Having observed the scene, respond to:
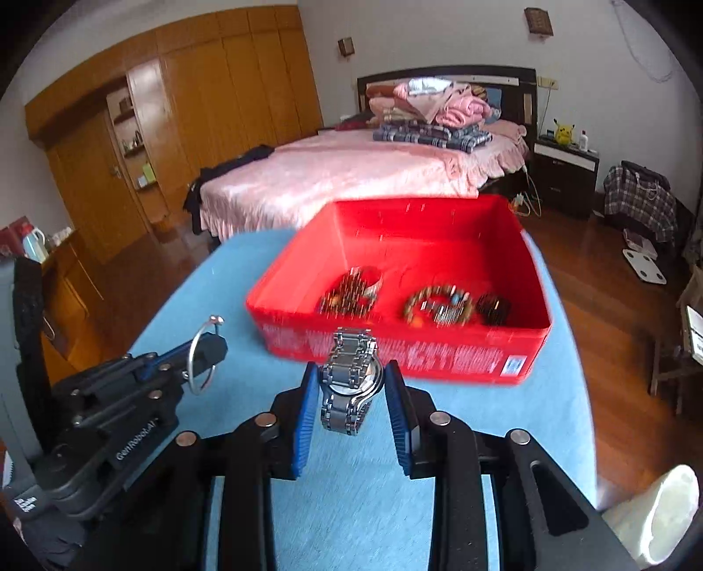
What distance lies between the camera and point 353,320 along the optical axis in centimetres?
18.7

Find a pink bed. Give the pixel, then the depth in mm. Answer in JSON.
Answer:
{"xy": [352, 171], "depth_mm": 885}

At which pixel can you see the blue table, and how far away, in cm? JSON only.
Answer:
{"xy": [360, 483], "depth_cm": 15.8}

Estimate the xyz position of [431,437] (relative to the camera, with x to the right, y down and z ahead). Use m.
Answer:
(0.025, 0.042, 0.073)

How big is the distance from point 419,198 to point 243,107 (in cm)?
327.1

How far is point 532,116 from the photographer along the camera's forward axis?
1.332 metres

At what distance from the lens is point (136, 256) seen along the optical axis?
229.0cm

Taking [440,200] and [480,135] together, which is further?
[480,135]

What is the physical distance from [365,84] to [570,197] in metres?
2.358

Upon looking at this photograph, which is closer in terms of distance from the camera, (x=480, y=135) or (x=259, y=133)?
(x=480, y=135)

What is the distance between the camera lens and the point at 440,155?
0.997m

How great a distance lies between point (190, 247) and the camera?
210.5cm

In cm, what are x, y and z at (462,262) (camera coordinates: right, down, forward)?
(14.0, -4.6, 31.9)

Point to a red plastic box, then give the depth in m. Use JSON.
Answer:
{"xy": [396, 351], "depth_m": 0.196}

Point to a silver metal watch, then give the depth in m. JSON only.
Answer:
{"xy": [349, 377], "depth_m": 0.114}

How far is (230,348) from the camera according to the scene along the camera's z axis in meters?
0.278

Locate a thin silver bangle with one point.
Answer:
(196, 364)

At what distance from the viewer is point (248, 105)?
7.953 ft

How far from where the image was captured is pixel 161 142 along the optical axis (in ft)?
6.487

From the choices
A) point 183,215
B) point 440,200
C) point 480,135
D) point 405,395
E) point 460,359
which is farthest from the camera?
point 183,215

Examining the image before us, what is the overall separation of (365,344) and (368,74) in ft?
10.614

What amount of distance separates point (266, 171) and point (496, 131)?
1.524 meters

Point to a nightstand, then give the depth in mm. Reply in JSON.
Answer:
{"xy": [565, 171], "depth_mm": 1188}
